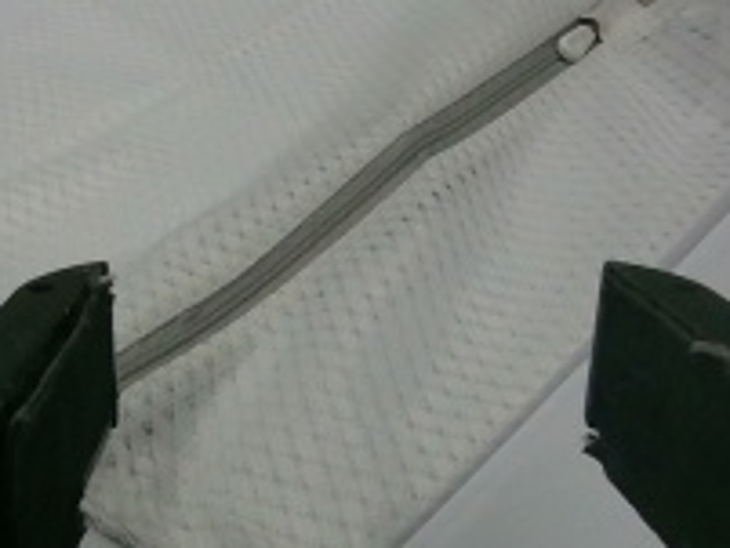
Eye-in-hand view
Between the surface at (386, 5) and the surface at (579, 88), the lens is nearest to the surface at (579, 88).
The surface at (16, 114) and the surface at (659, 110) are 25.2 cm apart.
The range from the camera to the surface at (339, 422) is 20.8 cm.
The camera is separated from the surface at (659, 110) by 30.7 cm.
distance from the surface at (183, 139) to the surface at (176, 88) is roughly 3.6 cm
